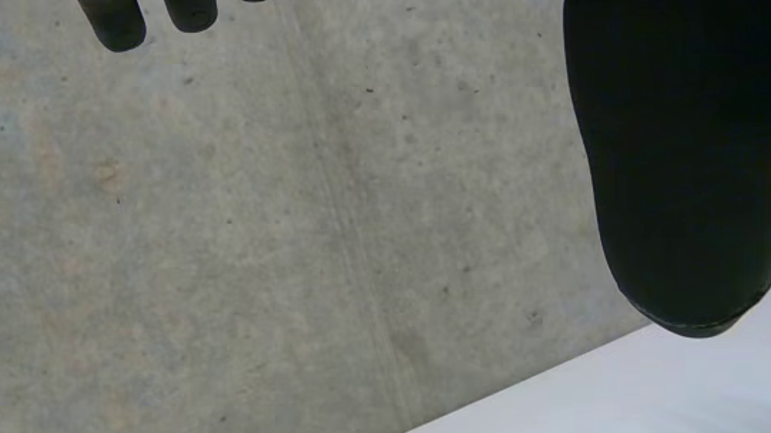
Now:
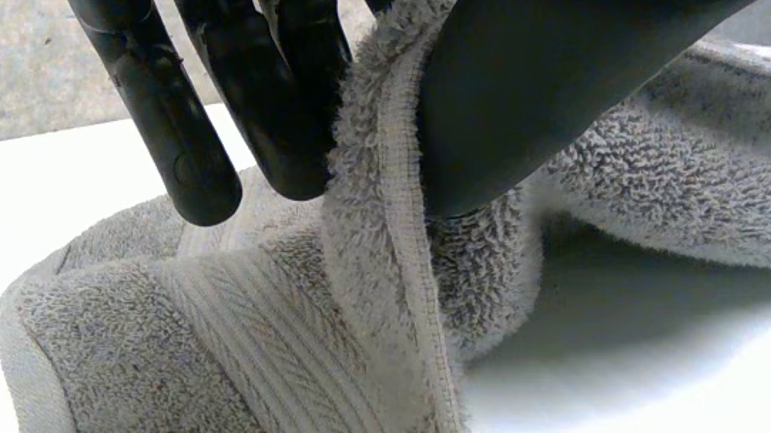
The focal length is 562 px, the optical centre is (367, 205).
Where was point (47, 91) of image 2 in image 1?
out of view
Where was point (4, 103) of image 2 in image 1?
out of view
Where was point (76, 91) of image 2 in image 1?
out of view
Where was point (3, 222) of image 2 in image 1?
out of view
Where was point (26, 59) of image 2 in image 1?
out of view
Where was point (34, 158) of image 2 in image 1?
out of view
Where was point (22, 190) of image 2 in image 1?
out of view
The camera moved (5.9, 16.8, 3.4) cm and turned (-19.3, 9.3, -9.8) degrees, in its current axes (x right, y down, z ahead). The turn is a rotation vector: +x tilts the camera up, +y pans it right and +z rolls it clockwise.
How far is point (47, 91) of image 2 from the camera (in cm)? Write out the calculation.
Match in image 1: out of view, so can't triangulate
Depth ≈ 62.7 cm
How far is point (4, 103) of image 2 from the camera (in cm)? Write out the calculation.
Match in image 1: out of view, so can't triangulate
Depth ≈ 61.4 cm
